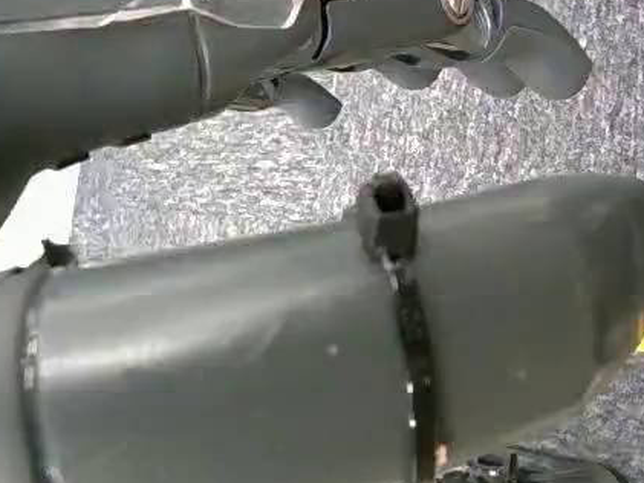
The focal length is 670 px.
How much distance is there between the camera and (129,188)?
1.216 m

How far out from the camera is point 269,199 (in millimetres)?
979

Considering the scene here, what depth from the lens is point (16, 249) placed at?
4.407 feet

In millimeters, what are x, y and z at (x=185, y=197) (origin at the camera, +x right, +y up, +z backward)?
(-214, 70, -1107)

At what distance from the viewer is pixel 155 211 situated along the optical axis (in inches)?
45.58

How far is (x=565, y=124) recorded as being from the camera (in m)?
0.684

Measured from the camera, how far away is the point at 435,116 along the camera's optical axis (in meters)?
0.800

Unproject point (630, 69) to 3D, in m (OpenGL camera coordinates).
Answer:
(0.313, 0.175, -0.640)

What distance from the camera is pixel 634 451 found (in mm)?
597

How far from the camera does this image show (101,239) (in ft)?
4.130

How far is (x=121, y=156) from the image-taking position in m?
1.247

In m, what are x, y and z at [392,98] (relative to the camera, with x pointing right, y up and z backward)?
(0.092, 0.183, -0.849)
